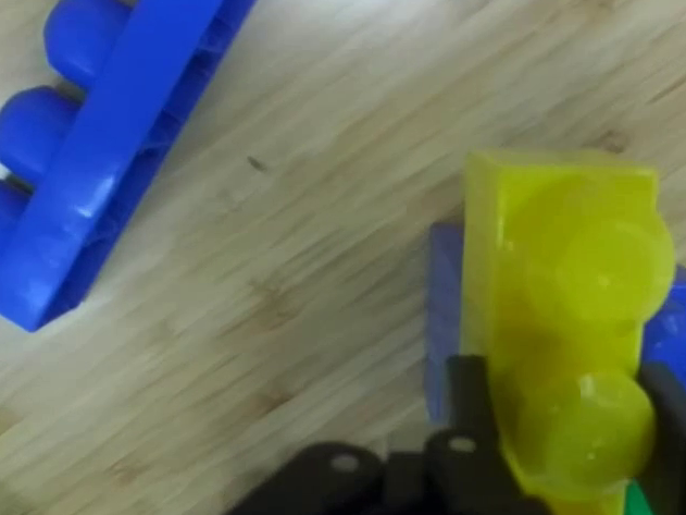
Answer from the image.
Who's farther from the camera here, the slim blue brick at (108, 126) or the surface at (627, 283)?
The slim blue brick at (108, 126).
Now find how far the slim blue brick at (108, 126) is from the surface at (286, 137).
About 55 mm.
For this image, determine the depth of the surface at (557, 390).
About 146 mm.
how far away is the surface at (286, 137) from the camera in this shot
About 252 mm.
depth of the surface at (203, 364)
About 272 mm.
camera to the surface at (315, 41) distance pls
About 246 mm.
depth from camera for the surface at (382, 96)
About 250 mm.
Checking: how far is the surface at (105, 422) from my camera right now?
About 276 mm.
